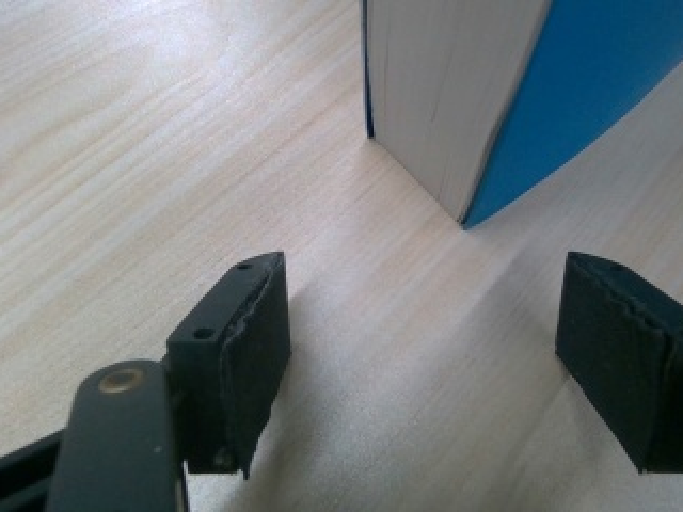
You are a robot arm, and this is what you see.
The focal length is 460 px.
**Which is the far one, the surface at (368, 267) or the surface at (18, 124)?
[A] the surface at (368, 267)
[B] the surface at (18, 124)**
B

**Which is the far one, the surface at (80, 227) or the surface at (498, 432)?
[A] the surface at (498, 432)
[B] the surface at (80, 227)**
B

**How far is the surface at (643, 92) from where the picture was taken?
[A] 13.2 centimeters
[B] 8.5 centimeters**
A

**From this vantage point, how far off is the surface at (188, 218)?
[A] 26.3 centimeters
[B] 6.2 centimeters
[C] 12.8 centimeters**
C

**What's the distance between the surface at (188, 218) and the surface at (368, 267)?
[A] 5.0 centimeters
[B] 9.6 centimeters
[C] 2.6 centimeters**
A

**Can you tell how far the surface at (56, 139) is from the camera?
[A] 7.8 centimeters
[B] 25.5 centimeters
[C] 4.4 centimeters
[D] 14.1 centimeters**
D

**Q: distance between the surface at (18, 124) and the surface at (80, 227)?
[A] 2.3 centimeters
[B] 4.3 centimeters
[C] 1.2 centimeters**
B

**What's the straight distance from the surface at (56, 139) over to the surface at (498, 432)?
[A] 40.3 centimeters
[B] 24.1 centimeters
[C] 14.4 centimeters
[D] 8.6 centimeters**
C

